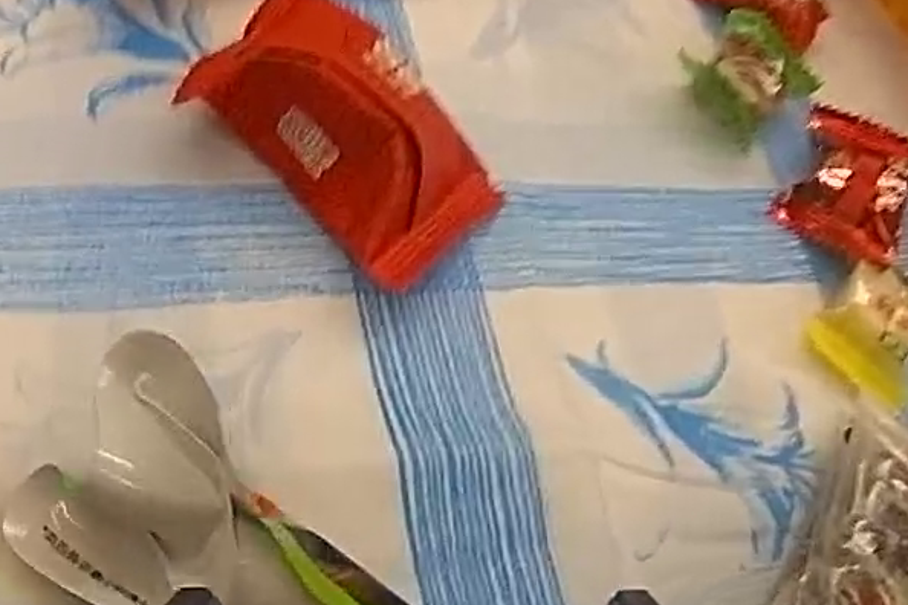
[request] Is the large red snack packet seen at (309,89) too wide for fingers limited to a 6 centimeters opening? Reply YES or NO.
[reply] NO
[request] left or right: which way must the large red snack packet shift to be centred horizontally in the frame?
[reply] Right
